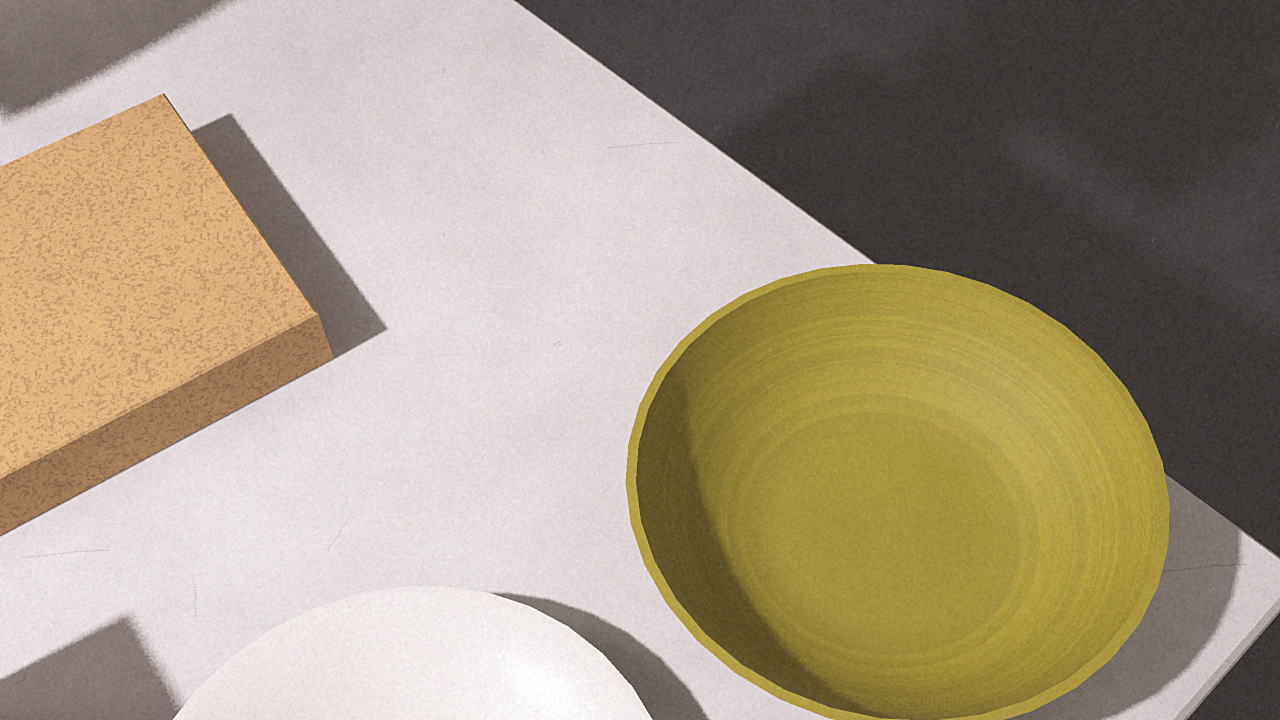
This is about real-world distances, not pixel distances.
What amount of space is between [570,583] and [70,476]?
0.529ft

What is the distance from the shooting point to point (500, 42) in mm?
570

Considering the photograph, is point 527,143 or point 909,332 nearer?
point 909,332

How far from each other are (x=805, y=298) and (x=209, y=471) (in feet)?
0.654

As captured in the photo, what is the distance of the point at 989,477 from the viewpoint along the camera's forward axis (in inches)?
17.47

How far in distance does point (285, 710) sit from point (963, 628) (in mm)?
195

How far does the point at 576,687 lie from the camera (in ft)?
1.295

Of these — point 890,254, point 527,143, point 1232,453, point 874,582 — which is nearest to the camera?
point 874,582

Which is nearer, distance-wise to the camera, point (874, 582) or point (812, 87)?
point (874, 582)

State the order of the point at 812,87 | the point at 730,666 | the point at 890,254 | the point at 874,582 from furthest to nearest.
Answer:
the point at 812,87, the point at 890,254, the point at 874,582, the point at 730,666

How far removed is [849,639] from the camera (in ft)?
1.358

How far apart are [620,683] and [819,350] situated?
5.15 inches

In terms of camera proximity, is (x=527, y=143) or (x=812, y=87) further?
(x=812, y=87)

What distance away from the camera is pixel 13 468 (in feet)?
1.409

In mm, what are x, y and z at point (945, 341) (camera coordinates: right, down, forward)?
(98, -6, 455)

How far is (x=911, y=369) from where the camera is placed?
458mm

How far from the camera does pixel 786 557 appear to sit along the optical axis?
0.430 m

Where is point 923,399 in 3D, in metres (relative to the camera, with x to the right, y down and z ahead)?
(0.091, 0.013, 0.457)

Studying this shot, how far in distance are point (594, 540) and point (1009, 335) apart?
14.5 centimetres

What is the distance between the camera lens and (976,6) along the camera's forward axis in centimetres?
177.0

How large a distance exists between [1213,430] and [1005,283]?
10.18 inches

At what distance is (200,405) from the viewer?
45.8cm

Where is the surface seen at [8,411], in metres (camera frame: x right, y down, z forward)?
(-0.196, 0.016, 0.441)
